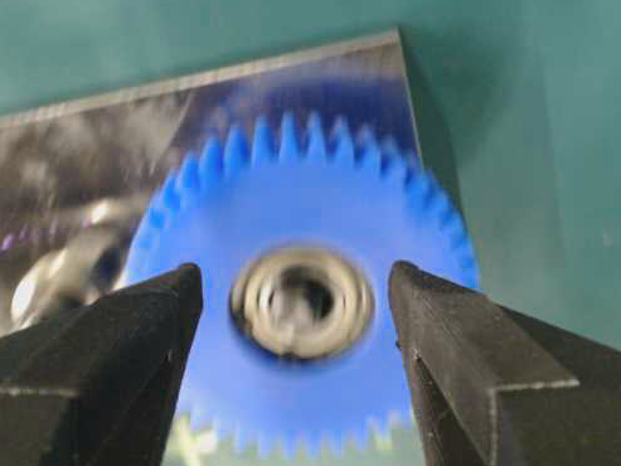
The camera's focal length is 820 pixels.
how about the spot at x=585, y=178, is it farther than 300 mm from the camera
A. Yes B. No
B

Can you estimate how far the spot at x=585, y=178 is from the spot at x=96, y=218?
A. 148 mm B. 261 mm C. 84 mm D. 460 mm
A

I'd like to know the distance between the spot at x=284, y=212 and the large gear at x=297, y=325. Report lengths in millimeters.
30 mm.

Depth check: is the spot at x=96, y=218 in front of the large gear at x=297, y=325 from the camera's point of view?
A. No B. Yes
A

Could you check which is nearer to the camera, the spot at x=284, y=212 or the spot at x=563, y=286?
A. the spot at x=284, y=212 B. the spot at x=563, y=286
A

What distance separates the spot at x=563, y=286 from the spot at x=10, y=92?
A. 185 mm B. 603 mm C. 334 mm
A

